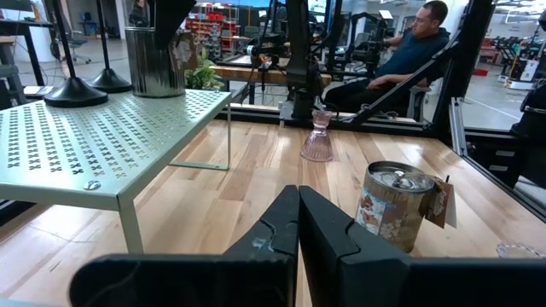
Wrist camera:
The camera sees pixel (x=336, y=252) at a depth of 60 mm.
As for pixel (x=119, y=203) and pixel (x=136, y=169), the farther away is pixel (x=136, y=169).
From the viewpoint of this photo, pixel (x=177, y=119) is 310 mm away.
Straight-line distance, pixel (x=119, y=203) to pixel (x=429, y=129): 789 mm.
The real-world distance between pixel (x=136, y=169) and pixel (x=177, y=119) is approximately 123 mm.
